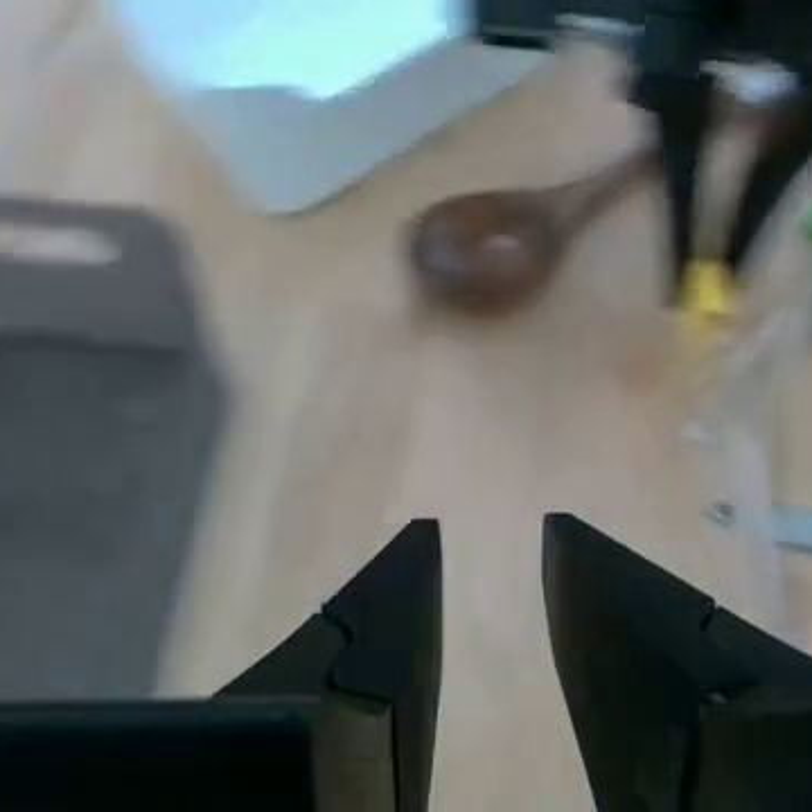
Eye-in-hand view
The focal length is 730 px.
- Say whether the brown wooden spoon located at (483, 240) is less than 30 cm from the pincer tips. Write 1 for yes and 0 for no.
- 1
